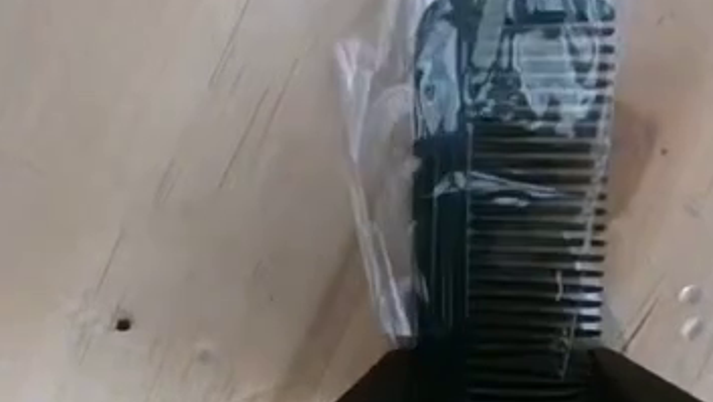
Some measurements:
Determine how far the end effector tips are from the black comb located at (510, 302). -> 0.020 meters
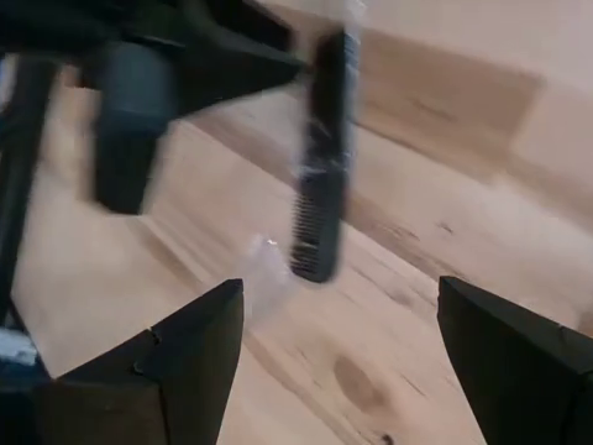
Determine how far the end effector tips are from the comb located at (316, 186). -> 0.109 meters
